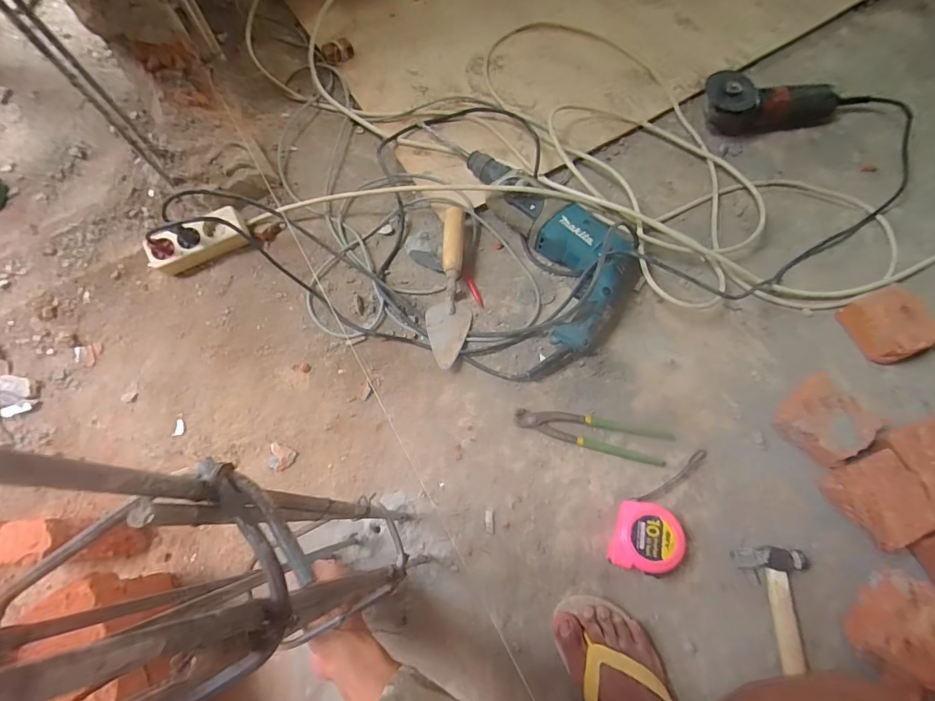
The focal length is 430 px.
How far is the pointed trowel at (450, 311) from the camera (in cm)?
70.3
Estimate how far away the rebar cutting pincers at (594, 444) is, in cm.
63.2
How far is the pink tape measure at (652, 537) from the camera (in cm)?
57.2
